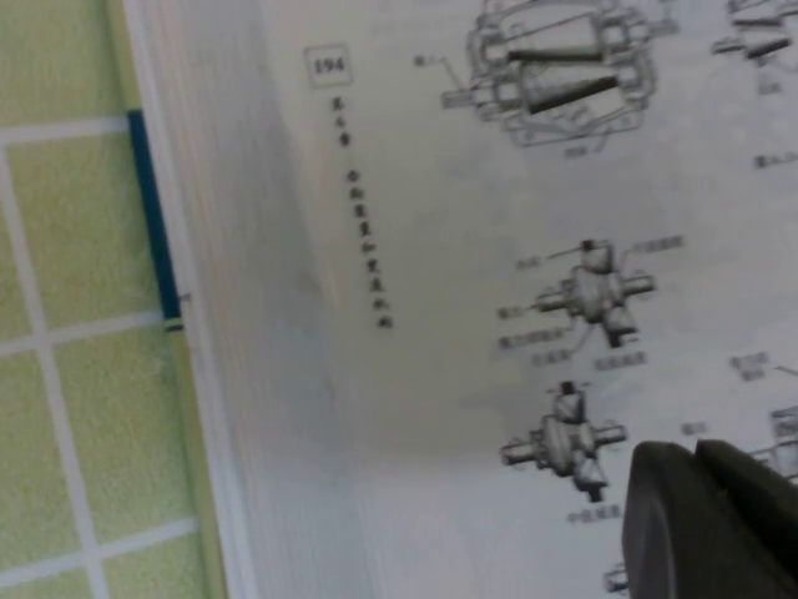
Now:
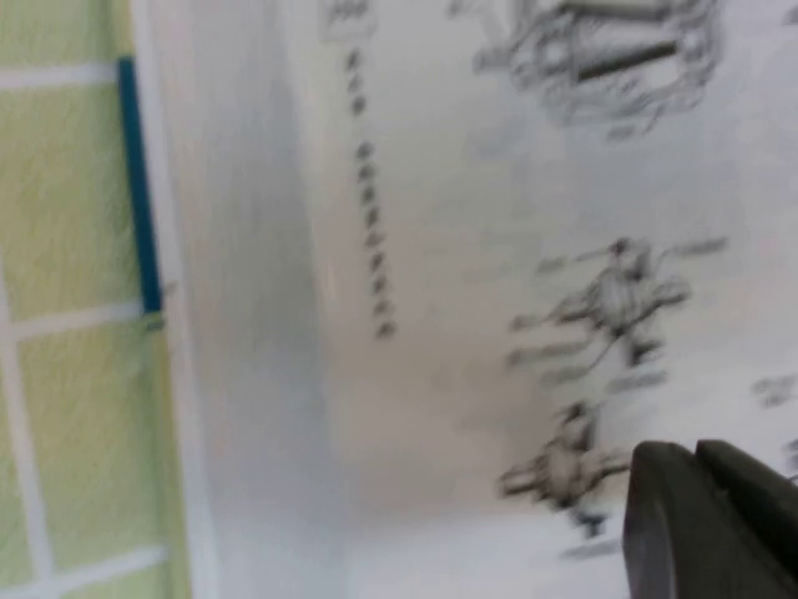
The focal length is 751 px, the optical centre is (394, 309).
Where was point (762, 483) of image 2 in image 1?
on the gripper
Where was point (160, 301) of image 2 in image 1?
[178, 310]
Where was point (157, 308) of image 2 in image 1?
[176, 316]
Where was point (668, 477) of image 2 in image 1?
on the gripper
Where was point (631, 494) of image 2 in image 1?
on the gripper
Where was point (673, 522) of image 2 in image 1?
on the gripper
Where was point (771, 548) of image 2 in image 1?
on the gripper
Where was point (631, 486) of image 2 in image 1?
on the gripper
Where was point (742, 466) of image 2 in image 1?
on the gripper
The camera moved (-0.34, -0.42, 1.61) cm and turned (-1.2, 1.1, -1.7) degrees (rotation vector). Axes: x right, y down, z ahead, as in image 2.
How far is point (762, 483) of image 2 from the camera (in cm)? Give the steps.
Same point in image 1: it moves with the camera, so can't triangulate
Depth by eye ≈ 9.5 cm
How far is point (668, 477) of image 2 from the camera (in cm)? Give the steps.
Same point in image 1: it moves with the camera, so can't triangulate
Depth by eye ≈ 9.8 cm
